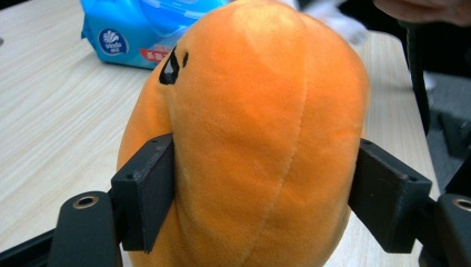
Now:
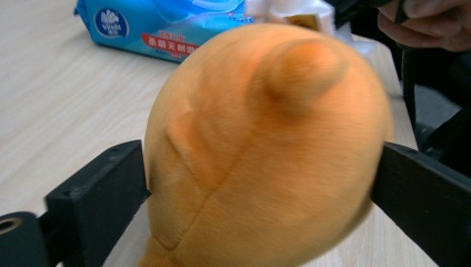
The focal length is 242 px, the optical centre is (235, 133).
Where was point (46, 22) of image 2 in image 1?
[62, 47]
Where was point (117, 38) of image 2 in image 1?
[119, 55]
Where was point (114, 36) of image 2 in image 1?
[117, 53]
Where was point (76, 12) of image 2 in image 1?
[83, 36]
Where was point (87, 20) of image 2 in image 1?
[92, 41]
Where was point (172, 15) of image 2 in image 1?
[165, 28]
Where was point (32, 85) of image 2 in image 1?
[45, 104]
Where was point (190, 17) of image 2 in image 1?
[181, 28]
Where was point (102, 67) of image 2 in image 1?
[107, 83]
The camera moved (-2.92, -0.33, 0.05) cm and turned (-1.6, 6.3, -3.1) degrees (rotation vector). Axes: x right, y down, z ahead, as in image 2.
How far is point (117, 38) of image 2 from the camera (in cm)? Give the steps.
Same point in image 1: (119, 55)
Lens distortion: small
Without the rotation = (119, 55) rotated by (1.6, -6.3, 3.1) degrees = (88, 35)
Shift in x = 88 - 117 = -29 px
Pixels from centre = 88 - 235 = -147 px
Depth = (focal length · move right - pixels from centre · move ahead) / shift = (242 · (-2.92) - (-147) · 0.05) / (-29) = (-706.64 - (-7.35)) / (-29) = -699.29 / (-29) = 24.1 cm
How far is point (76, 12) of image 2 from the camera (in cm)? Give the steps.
Same point in image 1: (83, 36)
Lens distortion: small
Without the rotation = (83, 36) rotated by (1.6, -6.3, 3.1) degrees = (47, 10)
Shift in x = 47 - 76 = -29 px
Pixels from centre = 47 - 235 = -188 px
Depth = (focal length · move right - pixels from centre · move ahead) / shift = (242 · (-2.92) - (-188) · 0.05) / (-29) = (-706.64 - (-9.4)) / (-29) = -697.24 / (-29) = 24.0 cm
